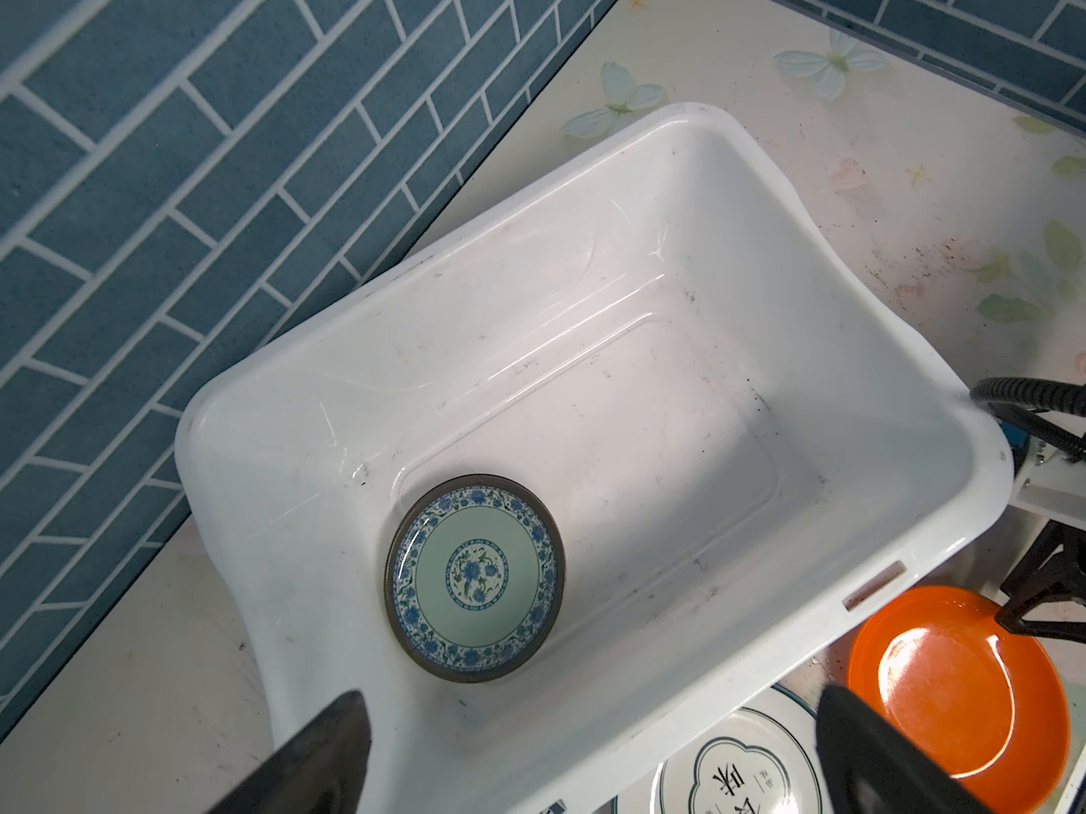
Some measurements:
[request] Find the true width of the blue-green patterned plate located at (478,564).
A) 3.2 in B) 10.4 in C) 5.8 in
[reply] C
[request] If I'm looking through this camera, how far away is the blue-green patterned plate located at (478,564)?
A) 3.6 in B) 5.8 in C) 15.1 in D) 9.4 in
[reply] C
